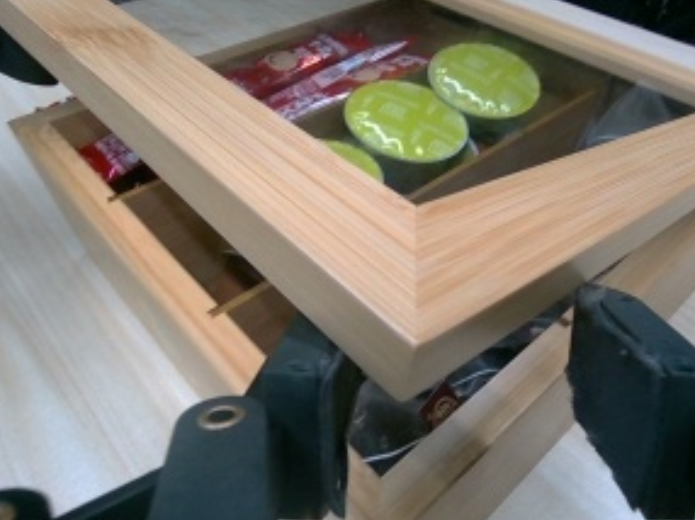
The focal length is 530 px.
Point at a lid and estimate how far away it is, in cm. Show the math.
Position in the image: (482, 76)
Edges: (431, 81), (538, 81)
Size in the image = 538 − 431 = 107 px
Real size ≈ 5.2 cm
Distance from the camera = focal length × real size / size in the image = 530 × 5.2 / 107 = 25.8 cm
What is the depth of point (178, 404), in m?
0.212
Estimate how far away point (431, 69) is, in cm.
24.7
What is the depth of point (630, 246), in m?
0.117
